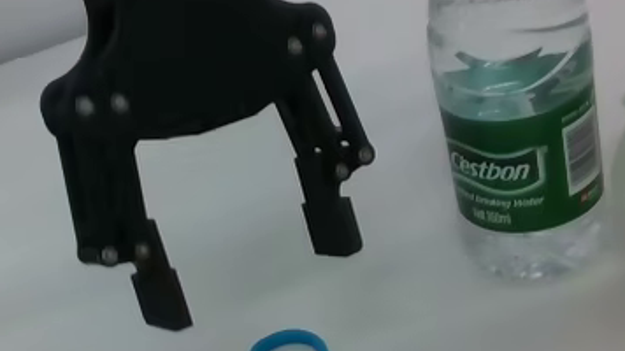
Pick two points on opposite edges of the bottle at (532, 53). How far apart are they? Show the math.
True size ~ 5.8 cm
Edge pixels: (430, 62), (591, 48)
Size in the image = sqrt((591 - 430)**2 + (62 - 48)**2) = 162 px
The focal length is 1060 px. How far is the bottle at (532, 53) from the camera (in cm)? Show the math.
Depth = focal length * true size / size in the image = 1060 * 5.8 / 162 = 38.0 cm
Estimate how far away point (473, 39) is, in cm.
39.1
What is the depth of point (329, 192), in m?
0.352
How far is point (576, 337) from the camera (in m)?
0.414
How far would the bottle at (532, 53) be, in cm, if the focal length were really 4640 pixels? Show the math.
Depth = focal length * true size / size in the image = 4640 * 5.8 / 162 = 166.1 cm
